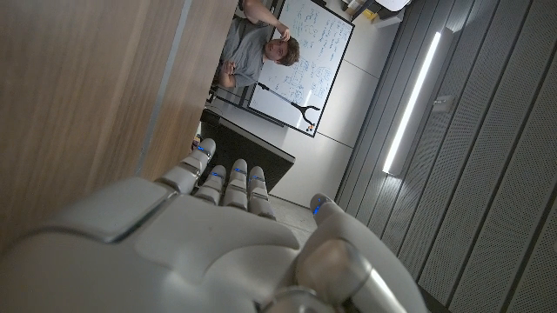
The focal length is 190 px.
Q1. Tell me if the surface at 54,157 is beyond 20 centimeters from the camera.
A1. no

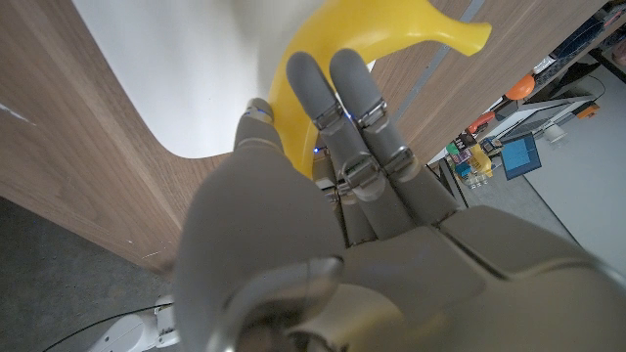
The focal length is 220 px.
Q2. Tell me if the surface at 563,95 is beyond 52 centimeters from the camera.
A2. yes

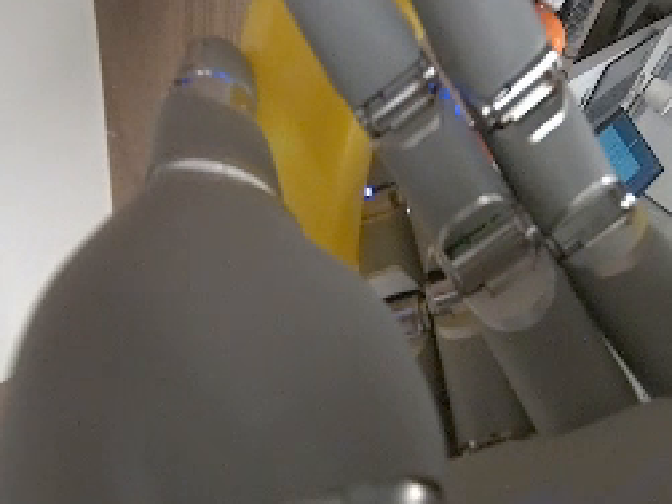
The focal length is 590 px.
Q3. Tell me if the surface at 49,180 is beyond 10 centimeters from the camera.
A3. yes

